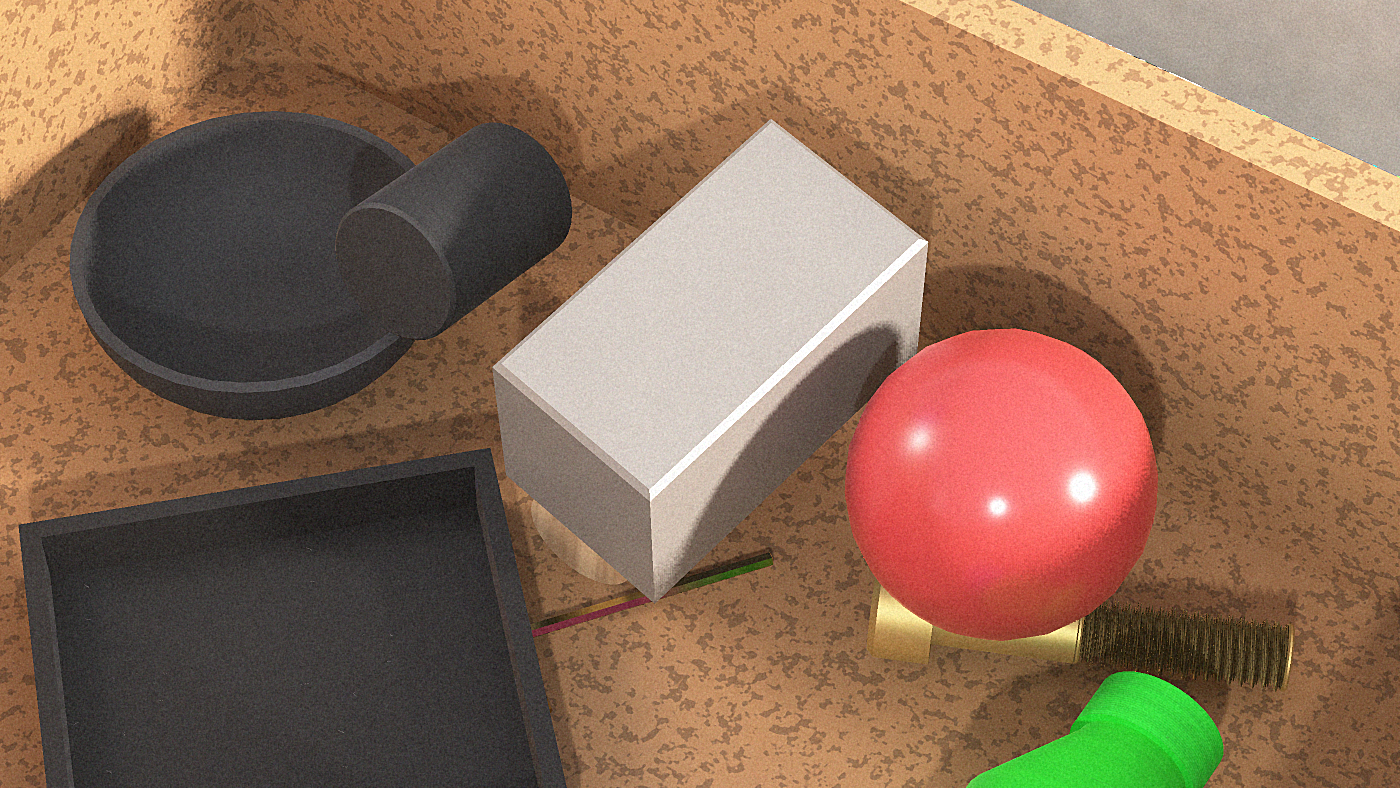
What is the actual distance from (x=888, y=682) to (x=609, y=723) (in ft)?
0.21

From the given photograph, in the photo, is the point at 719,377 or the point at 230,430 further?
the point at 230,430

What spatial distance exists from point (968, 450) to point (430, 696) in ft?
0.46

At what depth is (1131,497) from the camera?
684 millimetres

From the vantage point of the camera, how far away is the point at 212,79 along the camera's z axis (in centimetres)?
85.7

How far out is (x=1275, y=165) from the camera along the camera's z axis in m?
0.68

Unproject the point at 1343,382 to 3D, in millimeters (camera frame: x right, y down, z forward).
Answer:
(139, -2, 711)

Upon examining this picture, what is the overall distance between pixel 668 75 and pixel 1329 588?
0.639 feet

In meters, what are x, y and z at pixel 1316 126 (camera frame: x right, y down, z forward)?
(0.179, -0.078, 0.954)

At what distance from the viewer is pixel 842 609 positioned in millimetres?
753

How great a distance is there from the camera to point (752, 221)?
0.71m

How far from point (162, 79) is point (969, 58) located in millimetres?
232

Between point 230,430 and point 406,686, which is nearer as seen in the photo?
point 406,686

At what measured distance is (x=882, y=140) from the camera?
74.7 centimetres

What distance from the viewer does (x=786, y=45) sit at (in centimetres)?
74.4

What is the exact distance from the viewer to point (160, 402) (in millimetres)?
789

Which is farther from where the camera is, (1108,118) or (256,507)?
(256,507)
